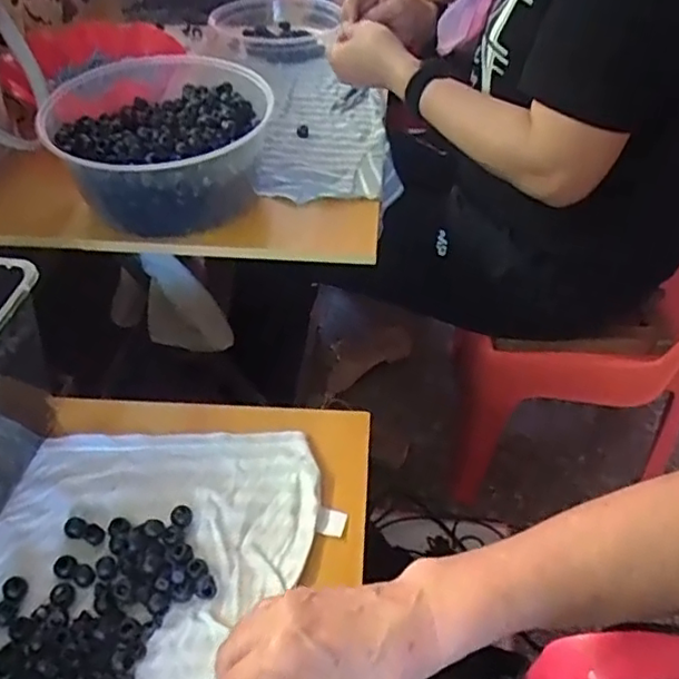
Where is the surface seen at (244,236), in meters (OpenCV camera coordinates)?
(-0.098, -0.106, 0.687)

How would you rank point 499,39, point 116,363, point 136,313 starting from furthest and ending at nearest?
point 116,363 > point 136,313 > point 499,39

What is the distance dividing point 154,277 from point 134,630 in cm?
51.8

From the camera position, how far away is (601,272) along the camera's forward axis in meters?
0.749

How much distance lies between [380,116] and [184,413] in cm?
48.0

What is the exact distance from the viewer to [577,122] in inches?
24.04

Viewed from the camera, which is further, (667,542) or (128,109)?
(128,109)

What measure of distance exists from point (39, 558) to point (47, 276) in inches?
30.67

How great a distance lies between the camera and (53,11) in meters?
1.215

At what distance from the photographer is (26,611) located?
1.458 feet

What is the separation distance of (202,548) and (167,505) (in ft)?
0.150

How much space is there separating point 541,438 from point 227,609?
0.814 metres

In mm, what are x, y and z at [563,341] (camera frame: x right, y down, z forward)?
(281, 2, 841)

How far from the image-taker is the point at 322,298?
136.9 centimetres

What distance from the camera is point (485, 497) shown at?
111.3cm

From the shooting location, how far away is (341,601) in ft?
1.213

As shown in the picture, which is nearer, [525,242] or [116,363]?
[525,242]

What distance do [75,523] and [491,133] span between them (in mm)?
516

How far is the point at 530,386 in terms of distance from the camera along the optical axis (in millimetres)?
893

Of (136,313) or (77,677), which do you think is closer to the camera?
(77,677)

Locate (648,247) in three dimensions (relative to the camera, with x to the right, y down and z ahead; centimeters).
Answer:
(33.1, -9.9, 72.0)

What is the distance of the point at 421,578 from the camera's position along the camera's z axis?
0.381 meters

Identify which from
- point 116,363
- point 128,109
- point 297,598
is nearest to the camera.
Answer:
point 297,598
